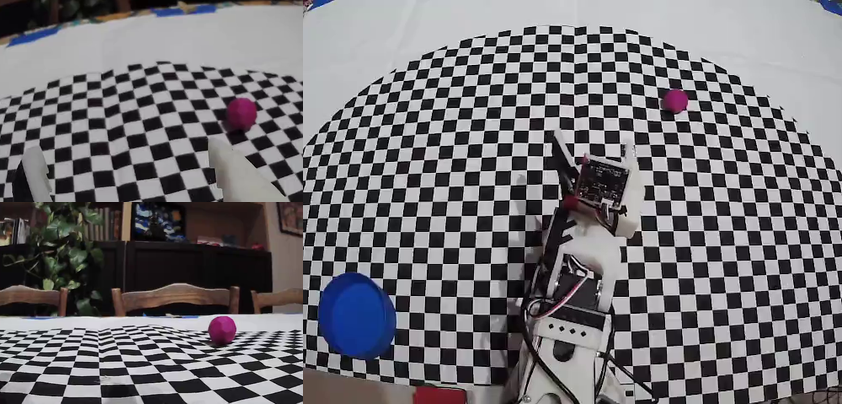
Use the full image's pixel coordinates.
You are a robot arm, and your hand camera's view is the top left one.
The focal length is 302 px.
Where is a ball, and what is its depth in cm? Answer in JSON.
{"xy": [241, 112], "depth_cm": 29.7}
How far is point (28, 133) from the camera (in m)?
0.303
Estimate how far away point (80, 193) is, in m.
0.242
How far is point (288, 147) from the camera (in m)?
0.286
